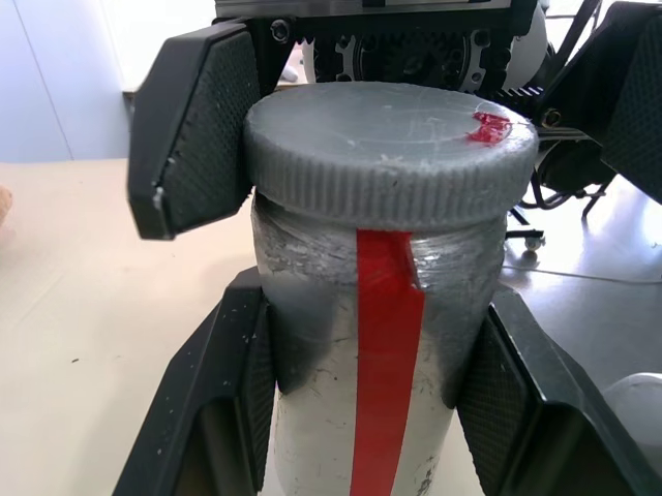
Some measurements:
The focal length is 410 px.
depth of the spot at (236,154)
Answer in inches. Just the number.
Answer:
2.7
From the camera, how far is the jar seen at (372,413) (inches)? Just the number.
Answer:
2.8
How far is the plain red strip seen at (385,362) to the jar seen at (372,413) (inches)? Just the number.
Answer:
0.5
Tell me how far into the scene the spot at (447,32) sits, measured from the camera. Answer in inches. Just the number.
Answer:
3.7
